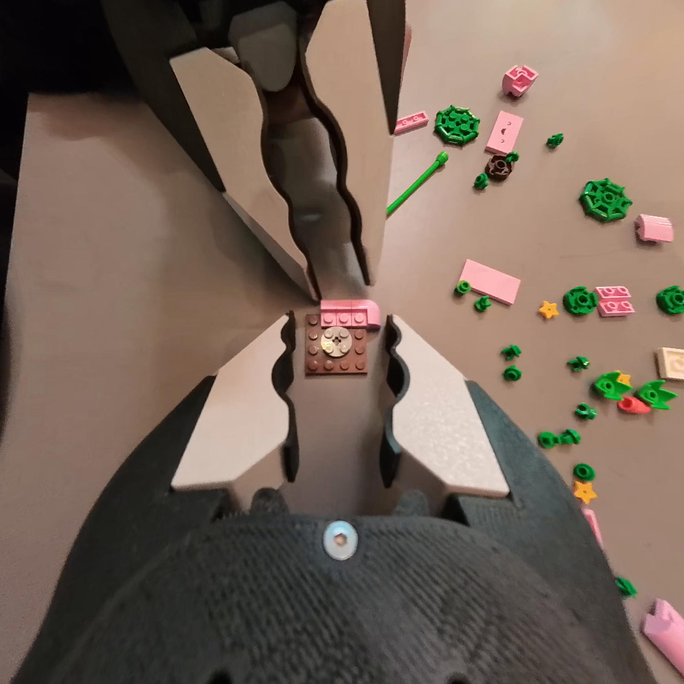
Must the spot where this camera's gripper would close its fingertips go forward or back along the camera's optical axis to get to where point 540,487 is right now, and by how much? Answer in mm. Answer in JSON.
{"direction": "back", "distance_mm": 91}

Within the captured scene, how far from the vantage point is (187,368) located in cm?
14.9

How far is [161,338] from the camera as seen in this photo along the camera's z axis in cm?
15.2

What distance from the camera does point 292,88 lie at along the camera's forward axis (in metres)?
0.128

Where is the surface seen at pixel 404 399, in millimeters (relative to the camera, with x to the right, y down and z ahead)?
(18, 17, 84)

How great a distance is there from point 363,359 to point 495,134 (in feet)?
0.566

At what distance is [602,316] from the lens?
161mm

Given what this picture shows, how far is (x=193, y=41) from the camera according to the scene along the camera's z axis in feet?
0.306

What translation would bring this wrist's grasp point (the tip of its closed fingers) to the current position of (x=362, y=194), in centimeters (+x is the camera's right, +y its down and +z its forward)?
(0.9, -4.8, -3.1)

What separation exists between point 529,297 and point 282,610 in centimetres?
18.0

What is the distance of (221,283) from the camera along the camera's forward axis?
160 millimetres

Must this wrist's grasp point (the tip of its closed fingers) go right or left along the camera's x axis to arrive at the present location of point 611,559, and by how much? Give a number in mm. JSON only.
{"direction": "right", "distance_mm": 124}

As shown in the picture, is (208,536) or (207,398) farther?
(207,398)

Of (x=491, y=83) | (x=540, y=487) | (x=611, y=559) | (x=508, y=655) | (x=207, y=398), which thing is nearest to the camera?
(x=508, y=655)

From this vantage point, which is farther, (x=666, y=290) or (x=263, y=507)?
(x=666, y=290)

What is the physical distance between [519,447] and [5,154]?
0.340 meters

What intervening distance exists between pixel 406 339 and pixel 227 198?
0.092 metres

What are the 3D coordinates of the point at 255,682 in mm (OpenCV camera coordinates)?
(-11, 43, 37)

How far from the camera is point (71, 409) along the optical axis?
0.467ft

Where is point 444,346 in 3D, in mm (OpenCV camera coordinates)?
(55, 2, 155)

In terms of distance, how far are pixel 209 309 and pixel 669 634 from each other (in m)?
0.253

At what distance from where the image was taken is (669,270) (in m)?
0.169

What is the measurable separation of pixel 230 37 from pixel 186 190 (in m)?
0.091

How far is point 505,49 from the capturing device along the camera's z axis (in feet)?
0.683

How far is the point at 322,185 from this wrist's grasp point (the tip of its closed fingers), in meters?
0.087

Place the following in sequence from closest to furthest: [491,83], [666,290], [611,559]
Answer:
1. [611,559]
2. [666,290]
3. [491,83]

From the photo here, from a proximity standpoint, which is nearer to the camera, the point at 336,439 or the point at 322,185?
the point at 336,439
